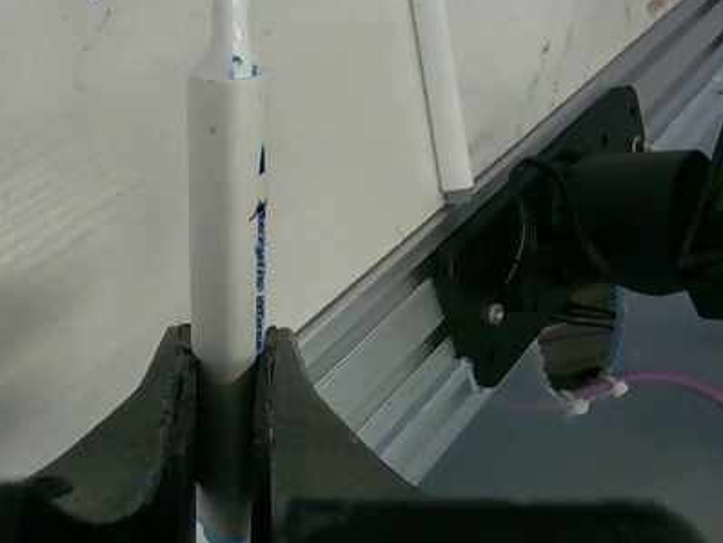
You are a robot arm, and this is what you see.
- closest between the surface at (142,31) and the surface at (611,422): The surface at (142,31).
- the surface at (640,451) distance from viewpoint: 0.465 meters.
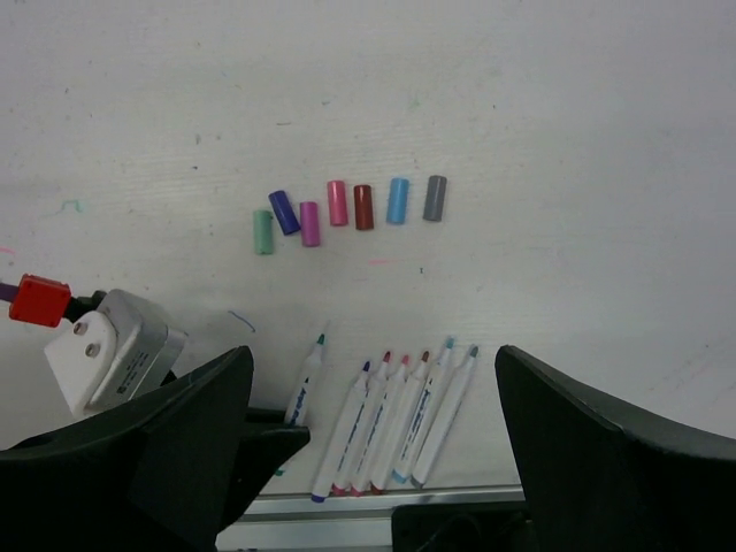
- closest between the surface at (190,445) and the surface at (393,30): The surface at (190,445).
- the surface at (366,289) distance from viewpoint: 0.326 meters.
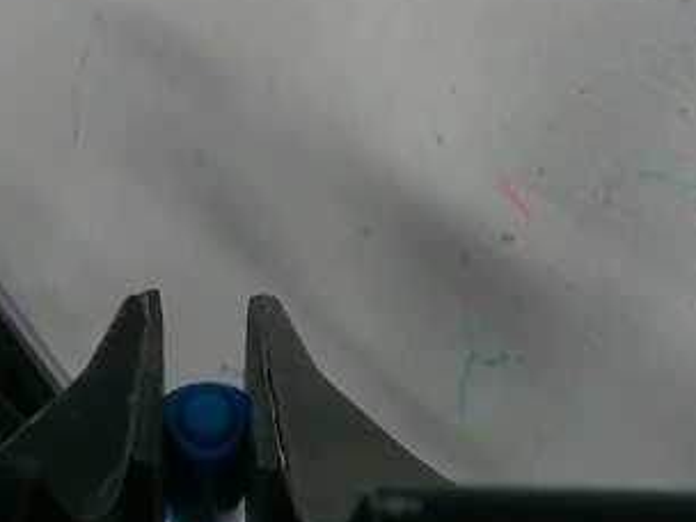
- the surface at (447,42) distance from viewpoint: 0.247 meters.
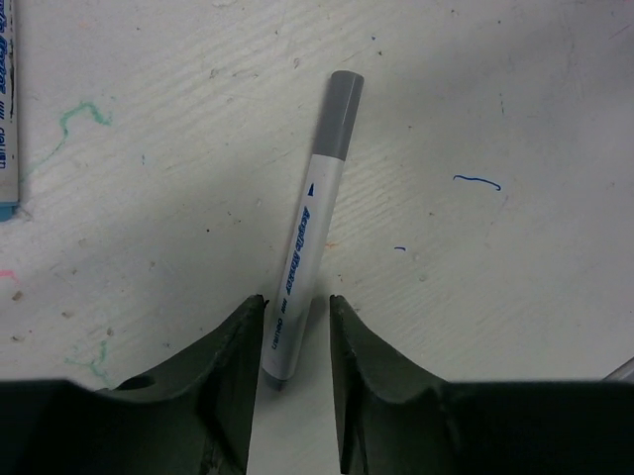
- the surface at (80,131) distance from viewpoint: 0.126 meters.
